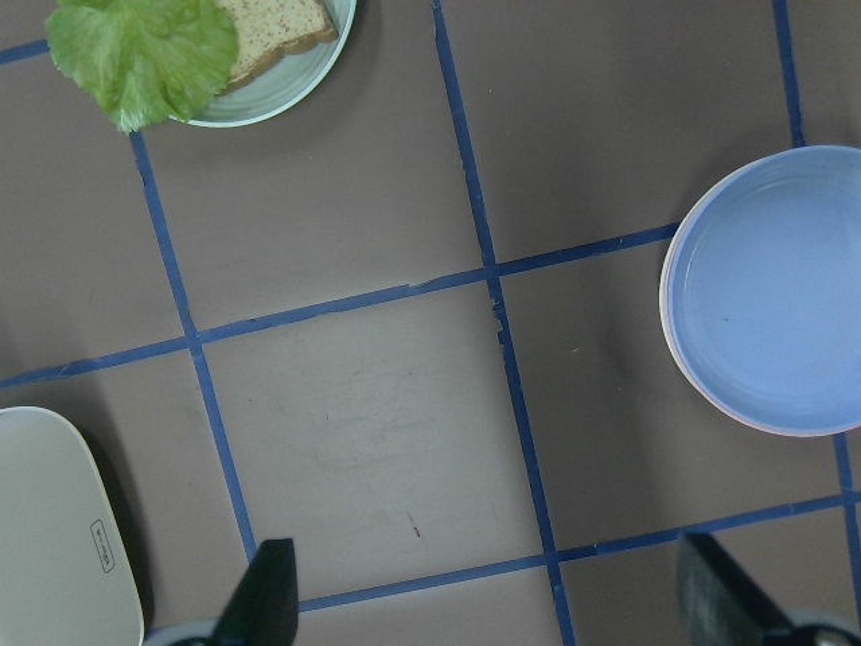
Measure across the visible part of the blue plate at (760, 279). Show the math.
Physical size ≈ 19.7 cm
Opposite edges: (760, 160), (760, 428)
Apparent size = 428 - 160 = 268 px
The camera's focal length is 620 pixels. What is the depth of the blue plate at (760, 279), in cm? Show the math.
Depth = focal length × physical size / apparent size = 620 × 19.7 / 268 = 45.6 cm
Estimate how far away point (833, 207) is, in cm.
45.9
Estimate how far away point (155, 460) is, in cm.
51.4
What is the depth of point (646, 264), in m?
0.48
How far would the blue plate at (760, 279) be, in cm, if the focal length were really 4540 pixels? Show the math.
Depth = focal length × physical size / apparent size = 4540 × 19.7 / 268 = 333.7 cm
